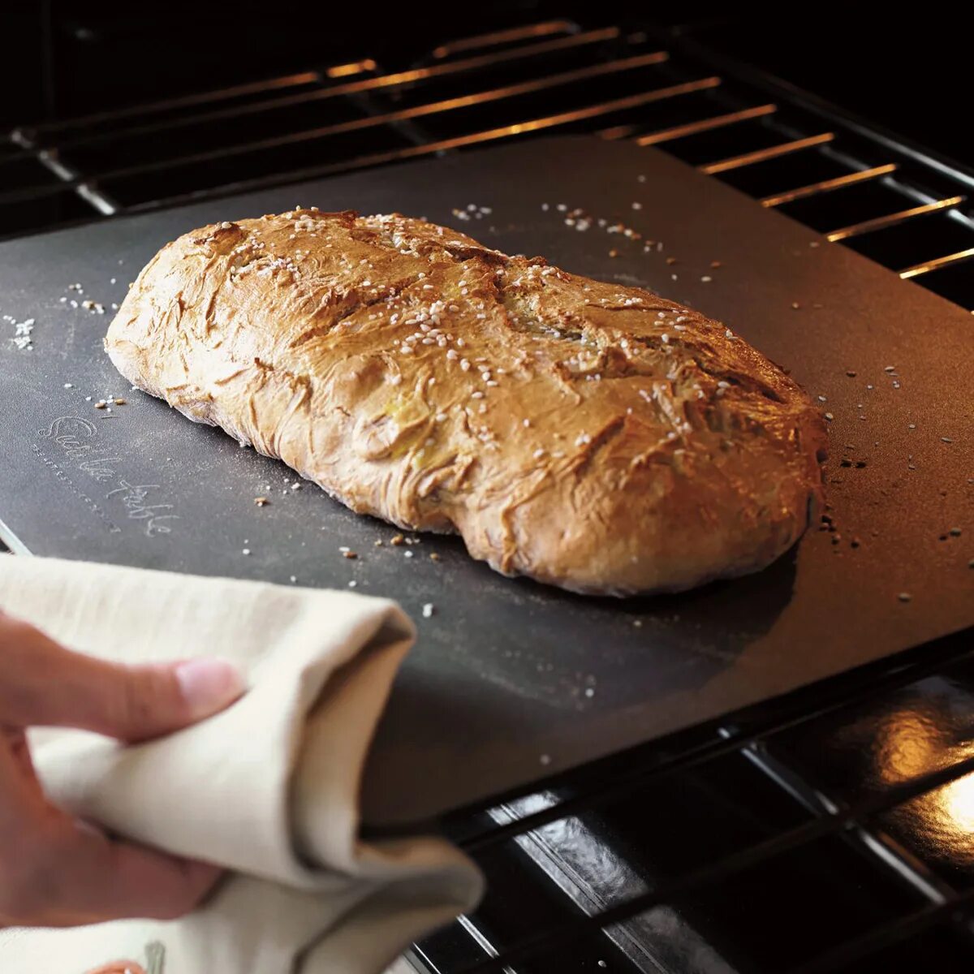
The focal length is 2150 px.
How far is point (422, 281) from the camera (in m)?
0.796
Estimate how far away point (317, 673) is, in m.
0.614
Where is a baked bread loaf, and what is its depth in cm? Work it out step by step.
Position in the image: (480, 398)
Opposite edges: (130, 291), (816, 501)
Size in the image = sqrt((816 - 130)^2 + (501 - 291)^2) = 717 px
Physical size ≈ 25.0 cm
Distance from the camera = focal length * physical size / size in the image = 2150 * 25.0 / 717 = 75.0 cm
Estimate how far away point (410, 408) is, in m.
0.739
